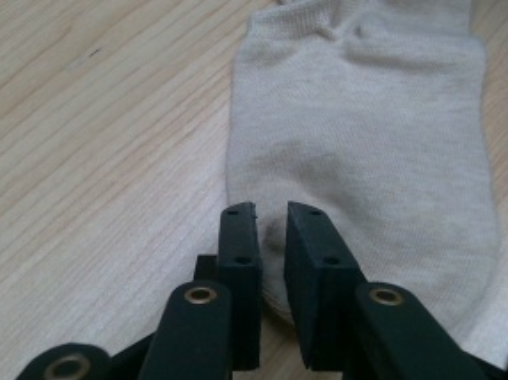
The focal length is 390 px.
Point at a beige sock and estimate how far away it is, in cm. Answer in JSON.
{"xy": [356, 137], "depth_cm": 11.2}
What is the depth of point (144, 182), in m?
0.132
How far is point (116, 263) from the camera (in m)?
0.121
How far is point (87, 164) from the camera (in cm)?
13.7
